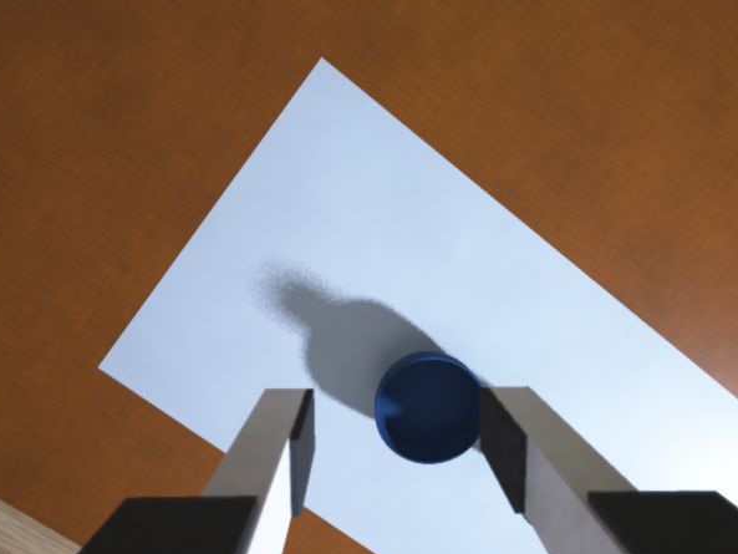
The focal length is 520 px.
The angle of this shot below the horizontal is 81 deg.
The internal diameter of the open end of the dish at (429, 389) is 2.9 inches.
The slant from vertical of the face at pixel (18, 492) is 90 deg.
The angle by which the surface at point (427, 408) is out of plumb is 90 deg.
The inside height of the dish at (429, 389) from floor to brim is 1.0 inches.
